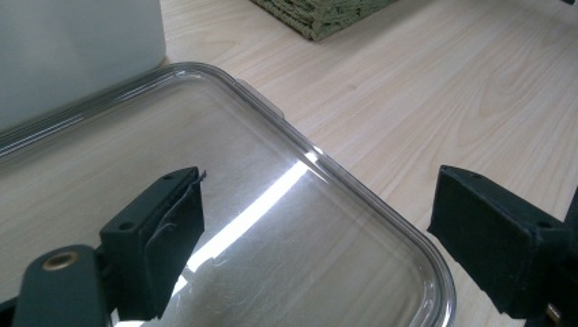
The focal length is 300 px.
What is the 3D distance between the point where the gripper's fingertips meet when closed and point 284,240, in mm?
43

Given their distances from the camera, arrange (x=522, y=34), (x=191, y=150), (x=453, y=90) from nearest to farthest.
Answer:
1. (x=191, y=150)
2. (x=453, y=90)
3. (x=522, y=34)

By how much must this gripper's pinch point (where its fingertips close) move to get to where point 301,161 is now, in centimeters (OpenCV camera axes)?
(-0.3, -0.7, 5.5)

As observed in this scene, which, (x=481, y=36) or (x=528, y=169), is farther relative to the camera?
(x=481, y=36)

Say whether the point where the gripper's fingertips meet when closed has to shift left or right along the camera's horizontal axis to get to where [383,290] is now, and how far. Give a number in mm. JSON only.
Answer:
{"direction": "right", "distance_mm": 33}

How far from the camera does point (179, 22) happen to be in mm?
223

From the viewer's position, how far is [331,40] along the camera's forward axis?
24.0cm

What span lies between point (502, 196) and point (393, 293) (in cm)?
8.1

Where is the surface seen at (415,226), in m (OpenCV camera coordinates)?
(0.067, 0.034, 0.155)

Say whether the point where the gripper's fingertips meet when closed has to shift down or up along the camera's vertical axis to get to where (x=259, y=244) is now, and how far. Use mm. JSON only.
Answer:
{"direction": "down", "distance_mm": 31}

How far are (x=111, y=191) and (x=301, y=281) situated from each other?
99mm

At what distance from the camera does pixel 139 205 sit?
0.070 m

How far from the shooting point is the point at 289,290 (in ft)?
0.418

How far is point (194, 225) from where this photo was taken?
87 mm

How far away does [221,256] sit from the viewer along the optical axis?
0.131 m

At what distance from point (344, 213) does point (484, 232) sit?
0.086m

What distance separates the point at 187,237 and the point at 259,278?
57 mm

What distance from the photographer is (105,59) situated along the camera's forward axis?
0.156m

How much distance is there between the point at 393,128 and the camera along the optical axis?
7.61 inches

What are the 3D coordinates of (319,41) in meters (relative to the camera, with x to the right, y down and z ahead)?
(0.025, -0.097, 0.236)

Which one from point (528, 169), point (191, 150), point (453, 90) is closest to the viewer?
point (191, 150)

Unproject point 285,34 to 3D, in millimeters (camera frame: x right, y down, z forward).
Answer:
(-2, -102, 235)

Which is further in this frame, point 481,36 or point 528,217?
point 481,36

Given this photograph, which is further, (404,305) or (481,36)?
(481,36)

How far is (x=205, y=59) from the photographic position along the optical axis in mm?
204

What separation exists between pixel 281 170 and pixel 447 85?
15.9 cm

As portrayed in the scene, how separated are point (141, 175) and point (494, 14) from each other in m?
0.375
